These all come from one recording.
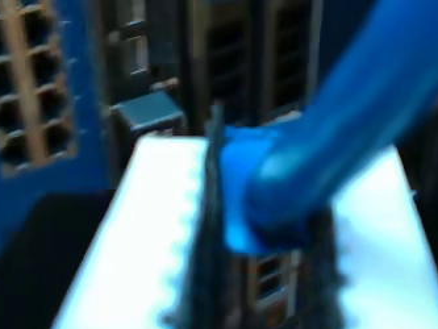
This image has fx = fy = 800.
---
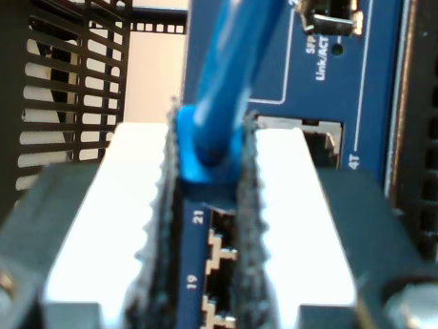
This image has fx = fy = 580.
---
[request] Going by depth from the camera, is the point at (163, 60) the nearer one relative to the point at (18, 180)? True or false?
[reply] false
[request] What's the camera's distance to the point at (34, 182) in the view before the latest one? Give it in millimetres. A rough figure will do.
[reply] 278 millimetres
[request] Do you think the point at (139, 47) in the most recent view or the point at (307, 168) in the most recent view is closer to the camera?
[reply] the point at (307, 168) in the most recent view
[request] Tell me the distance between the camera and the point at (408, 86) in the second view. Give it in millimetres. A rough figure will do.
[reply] 107 millimetres
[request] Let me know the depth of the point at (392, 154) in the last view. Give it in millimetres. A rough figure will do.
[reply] 114 millimetres
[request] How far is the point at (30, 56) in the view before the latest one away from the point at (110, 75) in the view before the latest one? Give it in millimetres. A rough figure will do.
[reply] 26 millimetres
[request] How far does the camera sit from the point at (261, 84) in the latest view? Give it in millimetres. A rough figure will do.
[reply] 123 millimetres
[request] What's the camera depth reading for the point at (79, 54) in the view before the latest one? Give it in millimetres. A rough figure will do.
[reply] 258 millimetres
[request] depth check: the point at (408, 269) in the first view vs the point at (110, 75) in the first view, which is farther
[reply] the point at (110, 75) in the first view
